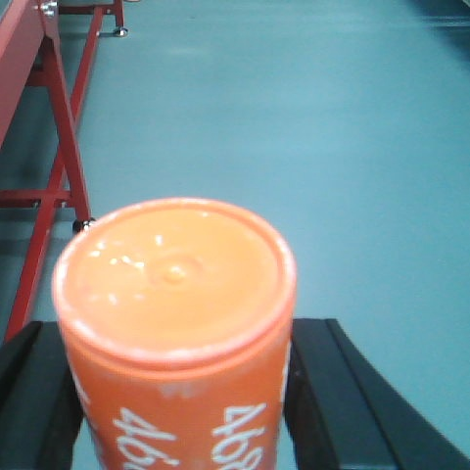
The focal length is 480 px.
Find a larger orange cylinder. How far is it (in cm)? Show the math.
Location: (175, 313)
Endpoints: (61, 333), (291, 333)
Span in pixels = 291 - 61 = 230 px
True span ≈ 4.7 cm
Distance = focal length * true span / span in pixels = 480 * 4.7 / 230 = 9.8 cm
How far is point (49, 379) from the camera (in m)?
0.11
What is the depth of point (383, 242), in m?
1.52
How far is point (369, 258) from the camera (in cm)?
147.6
